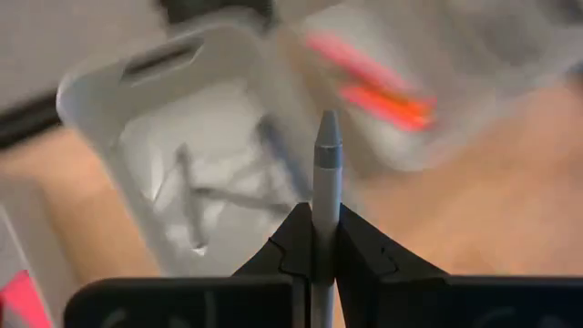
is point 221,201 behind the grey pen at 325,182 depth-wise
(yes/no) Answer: Yes
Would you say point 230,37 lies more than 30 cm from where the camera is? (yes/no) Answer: No
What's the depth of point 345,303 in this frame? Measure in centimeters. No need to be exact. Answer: The camera is separated from point 345,303 by 8 cm.
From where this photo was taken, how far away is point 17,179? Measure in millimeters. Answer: Point 17,179 appears at a camera distance of 221 mm.
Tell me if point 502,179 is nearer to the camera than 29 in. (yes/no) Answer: Yes
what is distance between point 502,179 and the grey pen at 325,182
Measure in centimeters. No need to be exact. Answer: The actual distance between point 502,179 and the grey pen at 325,182 is close to 34 cm.
